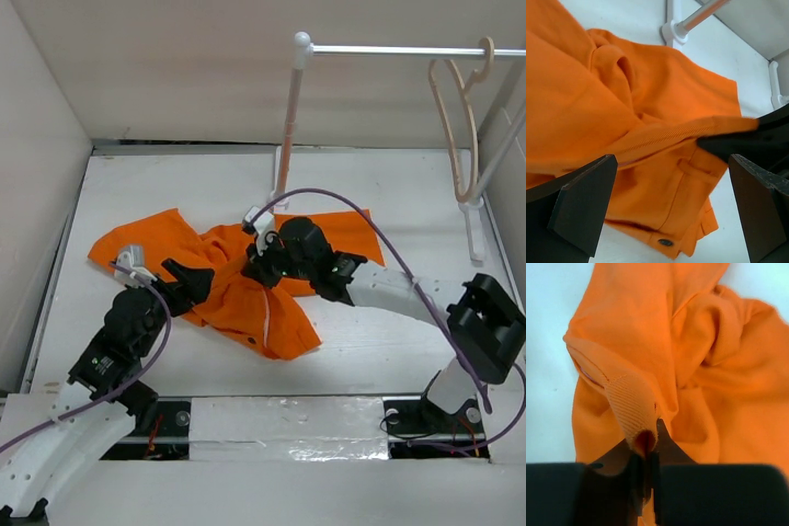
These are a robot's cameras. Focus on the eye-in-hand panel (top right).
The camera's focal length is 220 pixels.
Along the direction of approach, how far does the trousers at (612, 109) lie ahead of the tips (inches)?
about 4.1 in
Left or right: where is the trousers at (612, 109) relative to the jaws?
left
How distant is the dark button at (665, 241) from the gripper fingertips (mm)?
about 189 mm
